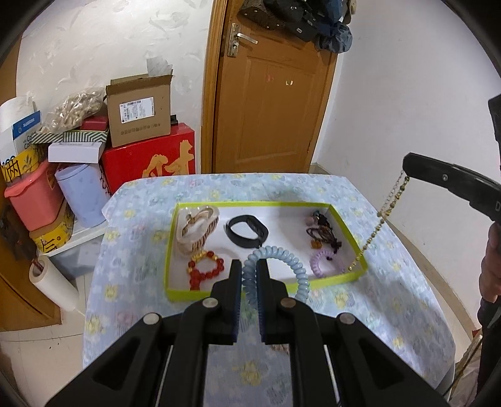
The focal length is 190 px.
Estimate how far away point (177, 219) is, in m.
0.27
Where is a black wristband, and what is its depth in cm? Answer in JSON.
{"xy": [258, 228], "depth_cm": 29.9}
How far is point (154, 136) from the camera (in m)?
0.64
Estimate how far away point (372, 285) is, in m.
0.25
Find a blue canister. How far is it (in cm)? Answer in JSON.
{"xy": [94, 193], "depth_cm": 53.1}
